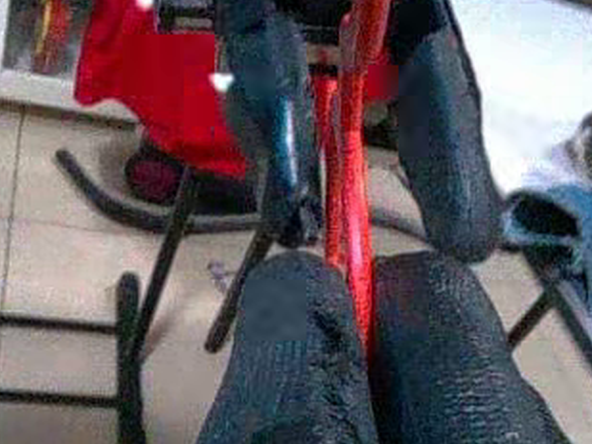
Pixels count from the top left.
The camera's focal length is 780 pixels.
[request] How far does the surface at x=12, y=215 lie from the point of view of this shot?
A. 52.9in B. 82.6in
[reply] A
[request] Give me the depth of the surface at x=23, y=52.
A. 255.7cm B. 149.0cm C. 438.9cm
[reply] B
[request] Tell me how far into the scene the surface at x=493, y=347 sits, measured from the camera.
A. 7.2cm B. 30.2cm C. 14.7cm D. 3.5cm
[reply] A
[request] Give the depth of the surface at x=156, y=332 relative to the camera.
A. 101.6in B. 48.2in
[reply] B
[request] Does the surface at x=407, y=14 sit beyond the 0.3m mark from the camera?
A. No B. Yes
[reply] A
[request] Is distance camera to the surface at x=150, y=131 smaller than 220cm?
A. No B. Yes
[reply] B
